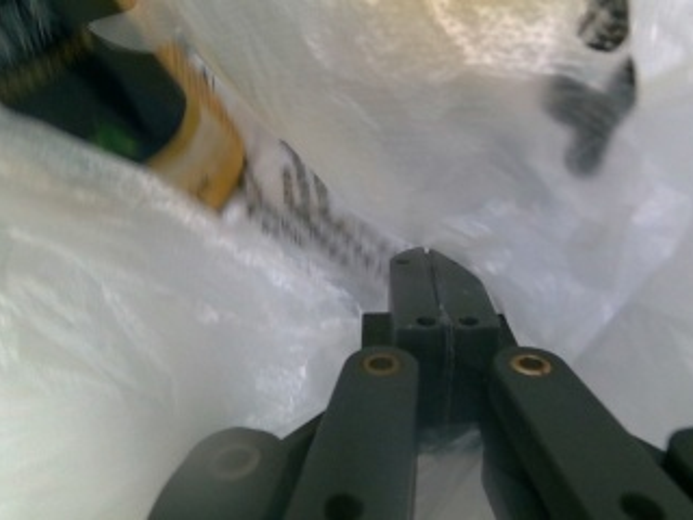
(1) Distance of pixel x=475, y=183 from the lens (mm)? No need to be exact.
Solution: 139 millimeters
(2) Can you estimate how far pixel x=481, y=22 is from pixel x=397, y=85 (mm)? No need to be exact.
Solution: 37 millimeters
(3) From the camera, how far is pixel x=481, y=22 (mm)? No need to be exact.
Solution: 150 millimeters
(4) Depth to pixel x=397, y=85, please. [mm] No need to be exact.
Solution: 146 millimeters
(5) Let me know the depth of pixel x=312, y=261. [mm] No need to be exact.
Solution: 133 millimeters
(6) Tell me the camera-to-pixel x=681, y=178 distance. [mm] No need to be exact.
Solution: 130 millimeters
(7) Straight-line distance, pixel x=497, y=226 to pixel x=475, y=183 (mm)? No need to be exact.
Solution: 15 millimeters
